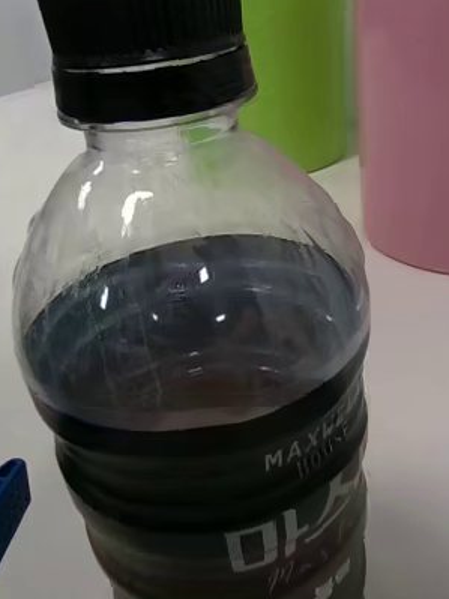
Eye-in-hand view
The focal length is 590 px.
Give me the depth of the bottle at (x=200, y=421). 9.1 centimeters
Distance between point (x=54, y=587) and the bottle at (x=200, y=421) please 14.6 centimeters
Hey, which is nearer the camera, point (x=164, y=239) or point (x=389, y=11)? point (x=164, y=239)
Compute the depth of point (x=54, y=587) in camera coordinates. 20.1 centimeters
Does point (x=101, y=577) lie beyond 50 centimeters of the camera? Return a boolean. false
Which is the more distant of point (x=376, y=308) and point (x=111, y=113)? point (x=376, y=308)
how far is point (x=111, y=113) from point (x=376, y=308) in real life 25.9 centimeters
